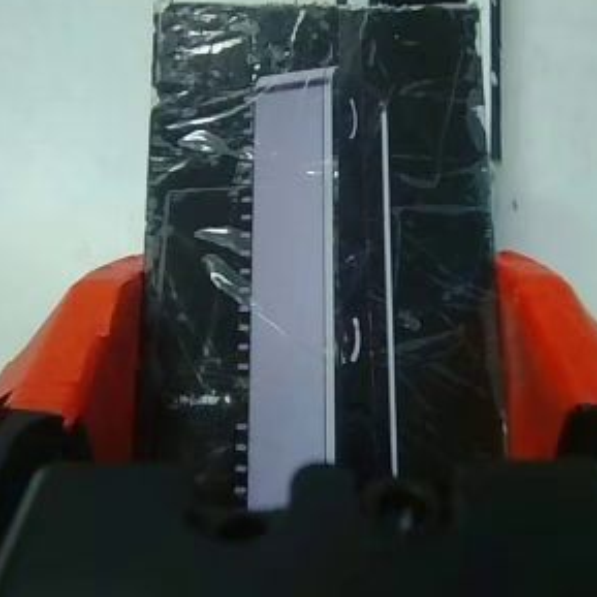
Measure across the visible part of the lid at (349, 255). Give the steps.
Real size ≈ 6.3 cm
Endpoints: (147, 255), (492, 255)
Size in the image = 492 - 147 = 345 px
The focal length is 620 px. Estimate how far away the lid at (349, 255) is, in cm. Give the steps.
Distance from the camera = focal length * real size / size in the image = 620 * 6.3 / 345 = 11.3 cm
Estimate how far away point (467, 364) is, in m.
0.11
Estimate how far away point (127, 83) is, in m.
0.19
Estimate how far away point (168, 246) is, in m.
0.11
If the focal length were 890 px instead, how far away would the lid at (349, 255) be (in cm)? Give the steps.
Distance from the camera = focal length * real size / size in the image = 890 * 6.3 / 345 = 16.3 cm
